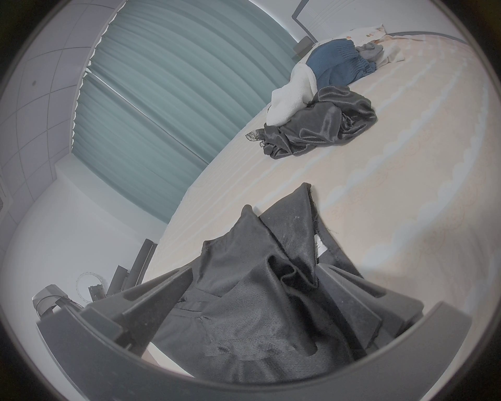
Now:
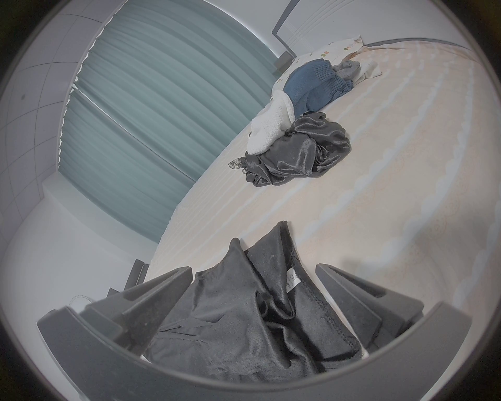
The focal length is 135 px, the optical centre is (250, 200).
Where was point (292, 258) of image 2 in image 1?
[316, 223]
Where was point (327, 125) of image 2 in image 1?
[352, 94]
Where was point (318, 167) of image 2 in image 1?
[344, 135]
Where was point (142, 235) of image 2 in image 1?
[153, 215]
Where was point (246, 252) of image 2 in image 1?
[260, 217]
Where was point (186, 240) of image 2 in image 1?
[197, 217]
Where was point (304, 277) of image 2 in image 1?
[332, 244]
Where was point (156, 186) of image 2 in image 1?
[169, 167]
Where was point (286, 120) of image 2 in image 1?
[309, 92]
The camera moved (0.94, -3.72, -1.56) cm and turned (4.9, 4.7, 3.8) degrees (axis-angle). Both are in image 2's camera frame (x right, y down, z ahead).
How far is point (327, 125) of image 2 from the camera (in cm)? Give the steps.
In image 1: (352, 94)
Lens distortion: too large to triangulate
Estimated depth ≈ 18.3 cm
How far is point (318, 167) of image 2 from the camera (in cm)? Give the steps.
In image 1: (344, 135)
Lens distortion: too large to triangulate
Estimated depth ≈ 19.0 cm
